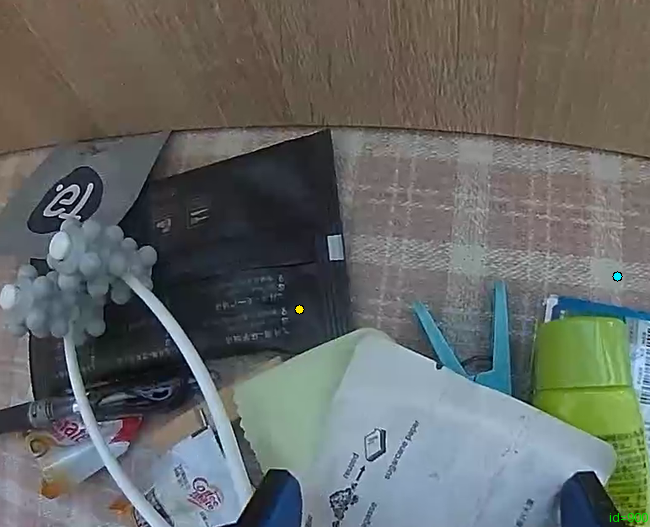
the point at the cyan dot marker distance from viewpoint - 5.9in
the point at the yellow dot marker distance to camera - 6.7in
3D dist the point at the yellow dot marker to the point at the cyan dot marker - 4.1in
